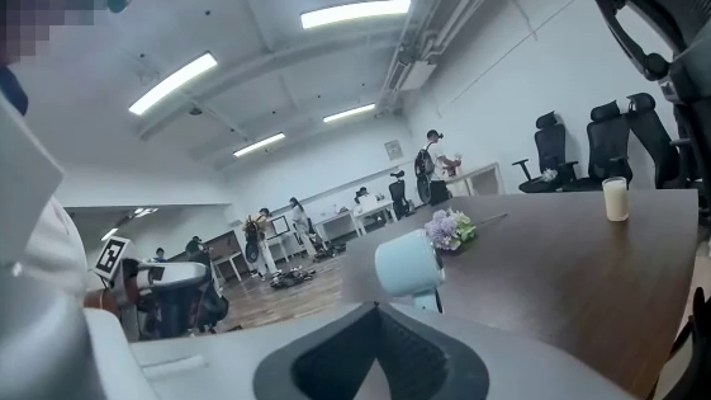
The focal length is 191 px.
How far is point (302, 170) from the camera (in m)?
5.237
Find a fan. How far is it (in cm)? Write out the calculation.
Position in the image: (410, 262)
Edge pixels: (383, 289), (440, 266)
Size in the image = √((440 − 383)² + (289 − 266)²) = 61 px
True size ≈ 5.8 cm
Depth = focal length × true size ÷ size in the image = 191 × 5.8 ÷ 61 = 18.2 cm
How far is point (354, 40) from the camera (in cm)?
258.7
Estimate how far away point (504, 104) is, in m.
2.370
